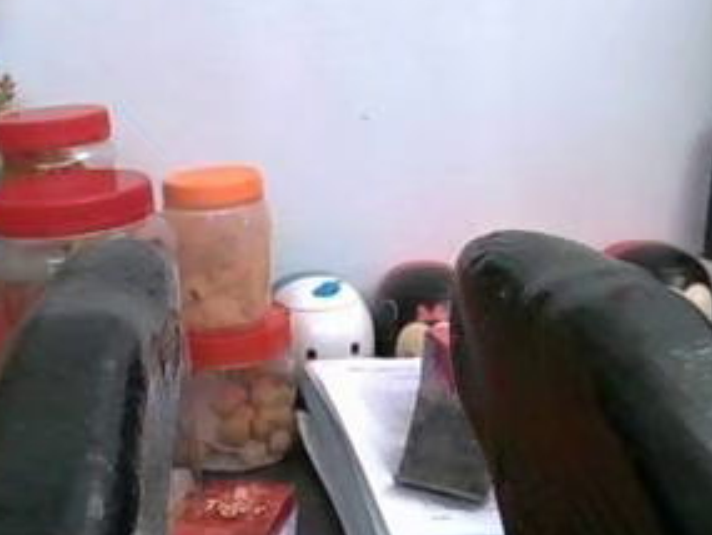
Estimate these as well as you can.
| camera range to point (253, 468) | 0.80m |
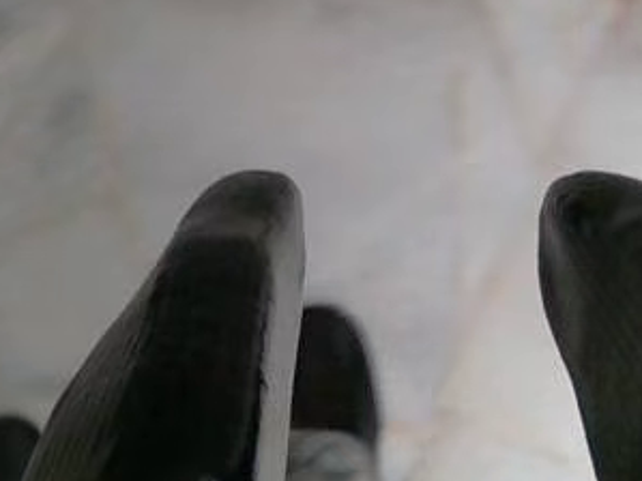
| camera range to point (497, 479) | 0.67m |
